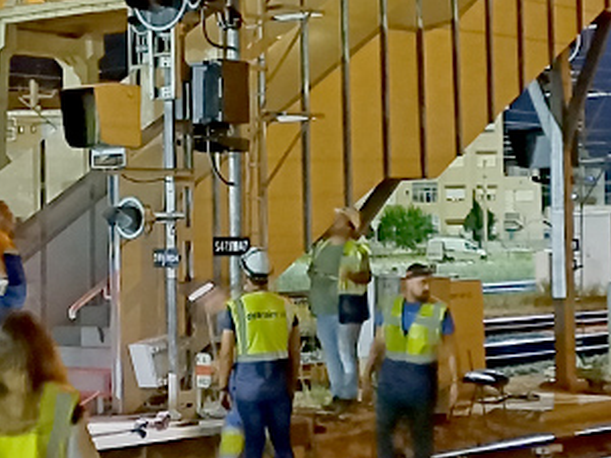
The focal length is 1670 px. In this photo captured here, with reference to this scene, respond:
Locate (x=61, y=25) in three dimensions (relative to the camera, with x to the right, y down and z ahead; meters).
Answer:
(-5.37, -4.49, 36.71)

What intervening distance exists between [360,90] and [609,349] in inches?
252

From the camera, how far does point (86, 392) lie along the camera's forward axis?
50.2ft

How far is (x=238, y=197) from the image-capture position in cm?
1365

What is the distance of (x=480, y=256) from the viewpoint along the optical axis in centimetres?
7580

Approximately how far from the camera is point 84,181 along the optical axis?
16.1m

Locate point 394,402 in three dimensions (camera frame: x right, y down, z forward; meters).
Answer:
(0.60, 1.18, 11.38)

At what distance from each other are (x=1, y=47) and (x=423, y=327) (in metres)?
26.7

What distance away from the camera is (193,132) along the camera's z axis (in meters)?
13.0

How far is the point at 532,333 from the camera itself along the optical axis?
1088 inches

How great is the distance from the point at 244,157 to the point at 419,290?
3.66m

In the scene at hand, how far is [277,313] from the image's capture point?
1131cm

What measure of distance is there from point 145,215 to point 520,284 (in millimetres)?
34966

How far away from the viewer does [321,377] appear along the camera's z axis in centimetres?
1933

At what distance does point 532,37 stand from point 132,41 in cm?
494

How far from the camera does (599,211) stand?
34.6m

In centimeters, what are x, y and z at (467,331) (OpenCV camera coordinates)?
(177, 112, 1833)
